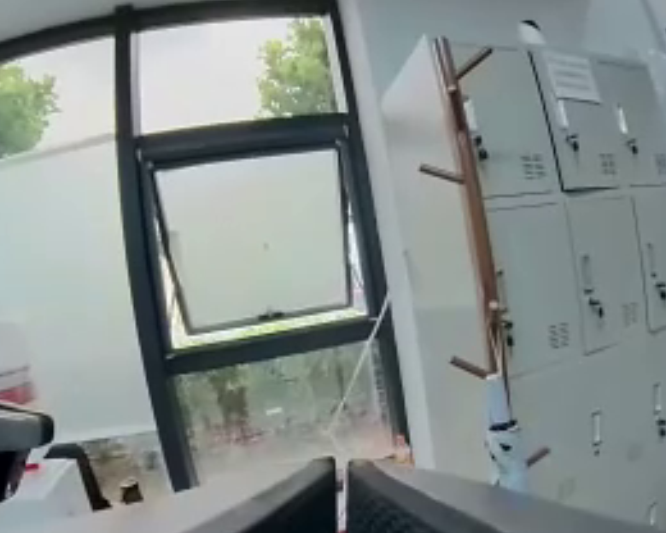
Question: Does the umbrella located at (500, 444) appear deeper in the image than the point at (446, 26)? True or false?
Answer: false

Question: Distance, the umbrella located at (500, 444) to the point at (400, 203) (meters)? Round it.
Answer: 0.84 m

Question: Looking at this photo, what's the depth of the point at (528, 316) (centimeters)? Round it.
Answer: 92 cm

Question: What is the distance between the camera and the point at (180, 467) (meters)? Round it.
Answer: 1.37 m

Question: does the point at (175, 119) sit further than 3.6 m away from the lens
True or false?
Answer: false

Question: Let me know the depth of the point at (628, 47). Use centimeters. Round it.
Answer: 169 cm

